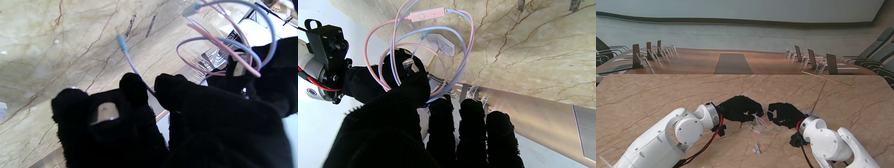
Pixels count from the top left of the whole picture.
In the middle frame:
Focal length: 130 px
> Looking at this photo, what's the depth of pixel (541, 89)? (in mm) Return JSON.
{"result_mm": 348}
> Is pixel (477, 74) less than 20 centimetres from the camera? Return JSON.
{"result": false}
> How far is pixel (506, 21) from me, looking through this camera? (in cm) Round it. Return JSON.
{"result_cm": 20}
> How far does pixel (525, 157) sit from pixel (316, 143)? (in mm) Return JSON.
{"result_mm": 1595}
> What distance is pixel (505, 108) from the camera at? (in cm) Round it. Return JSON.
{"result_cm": 50}
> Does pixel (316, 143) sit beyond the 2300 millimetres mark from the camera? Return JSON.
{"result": false}
